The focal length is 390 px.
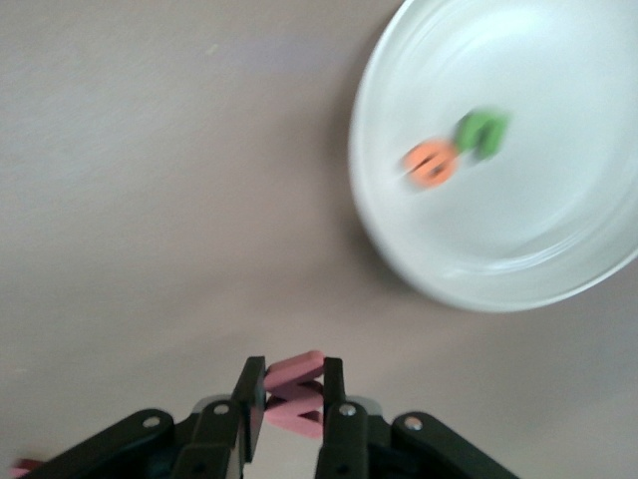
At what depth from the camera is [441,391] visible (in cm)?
28.3

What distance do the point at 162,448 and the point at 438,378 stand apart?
0.22 metres

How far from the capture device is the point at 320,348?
0.26 m

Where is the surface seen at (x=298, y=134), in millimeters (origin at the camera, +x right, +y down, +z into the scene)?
(-13, -60, 216)

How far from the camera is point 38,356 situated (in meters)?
0.25

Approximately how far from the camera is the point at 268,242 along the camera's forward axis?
0.776ft

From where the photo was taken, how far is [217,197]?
22.5 centimetres

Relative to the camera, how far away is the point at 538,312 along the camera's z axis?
266 mm

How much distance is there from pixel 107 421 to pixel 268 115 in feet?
0.79

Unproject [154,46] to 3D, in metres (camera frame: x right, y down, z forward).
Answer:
(-0.087, -0.101, 0.198)

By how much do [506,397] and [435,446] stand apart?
22.9 centimetres

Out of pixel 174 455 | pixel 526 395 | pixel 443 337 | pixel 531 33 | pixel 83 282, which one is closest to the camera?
pixel 174 455

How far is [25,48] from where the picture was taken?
0.637 feet

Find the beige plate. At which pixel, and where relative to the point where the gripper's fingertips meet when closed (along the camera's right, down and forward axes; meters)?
(558, 235), offset (0.161, -0.064, 0.078)

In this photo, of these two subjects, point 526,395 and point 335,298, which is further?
point 526,395

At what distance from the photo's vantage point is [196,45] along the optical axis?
0.652ft

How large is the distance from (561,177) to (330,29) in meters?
0.16

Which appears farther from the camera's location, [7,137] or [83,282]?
[83,282]
